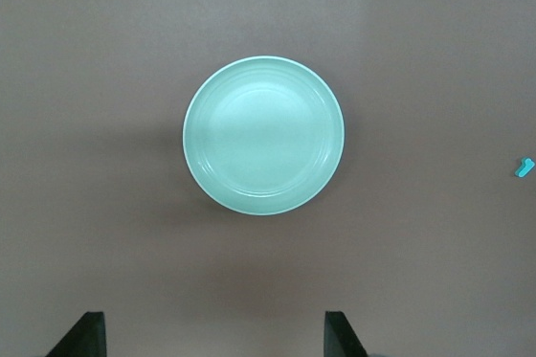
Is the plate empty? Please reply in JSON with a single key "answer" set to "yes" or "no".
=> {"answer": "yes"}
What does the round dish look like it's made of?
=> Probably smooth plastic
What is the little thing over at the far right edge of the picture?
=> It's a small, bright blue object with a slightly bent shape, though it's hard to tell exactly what it is.
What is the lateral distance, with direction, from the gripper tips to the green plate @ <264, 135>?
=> Right by 4cm.
